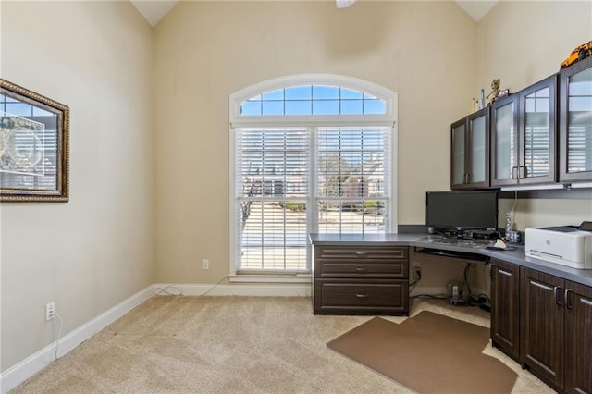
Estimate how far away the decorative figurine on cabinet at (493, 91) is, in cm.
277.7
